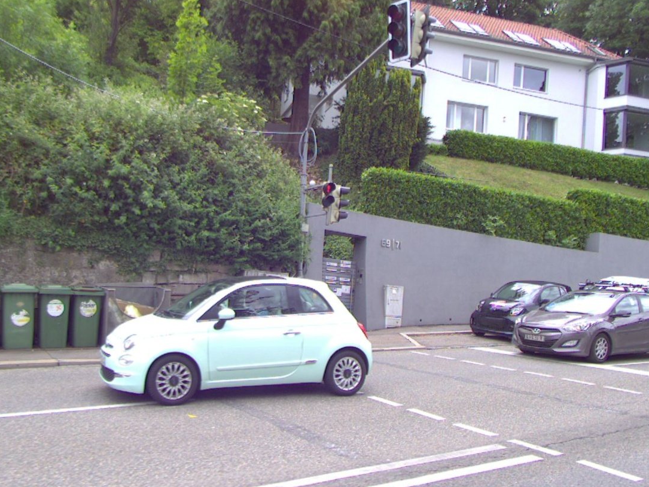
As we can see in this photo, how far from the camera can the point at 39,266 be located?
1030 cm

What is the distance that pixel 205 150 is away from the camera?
13205 millimetres

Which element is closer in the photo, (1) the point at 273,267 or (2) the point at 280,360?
(2) the point at 280,360

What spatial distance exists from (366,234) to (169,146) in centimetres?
688

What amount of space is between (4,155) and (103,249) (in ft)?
7.95

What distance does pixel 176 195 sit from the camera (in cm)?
1197

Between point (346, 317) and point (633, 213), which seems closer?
point (346, 317)

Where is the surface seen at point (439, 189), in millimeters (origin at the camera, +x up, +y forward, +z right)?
(1617, 19500, 3619)

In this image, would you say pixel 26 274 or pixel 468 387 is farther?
pixel 26 274

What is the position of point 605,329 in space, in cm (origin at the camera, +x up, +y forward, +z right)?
(-172, 1274, 572)

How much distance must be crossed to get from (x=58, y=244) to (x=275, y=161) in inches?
288

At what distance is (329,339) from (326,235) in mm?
12465

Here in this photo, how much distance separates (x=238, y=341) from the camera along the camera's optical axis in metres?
6.84

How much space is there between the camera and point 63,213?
34.6 feet

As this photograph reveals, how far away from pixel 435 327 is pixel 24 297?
10635 millimetres

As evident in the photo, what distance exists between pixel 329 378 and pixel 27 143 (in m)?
7.30

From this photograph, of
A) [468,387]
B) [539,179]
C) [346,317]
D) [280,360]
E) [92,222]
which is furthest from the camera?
[539,179]

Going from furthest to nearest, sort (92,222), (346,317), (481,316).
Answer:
(481,316)
(92,222)
(346,317)

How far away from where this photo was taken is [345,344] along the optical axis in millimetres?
7519

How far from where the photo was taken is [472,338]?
14.8 meters

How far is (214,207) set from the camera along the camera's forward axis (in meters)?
12.3

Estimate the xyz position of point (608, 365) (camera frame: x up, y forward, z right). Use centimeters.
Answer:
(-216, 1124, 513)

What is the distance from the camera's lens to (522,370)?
404 inches
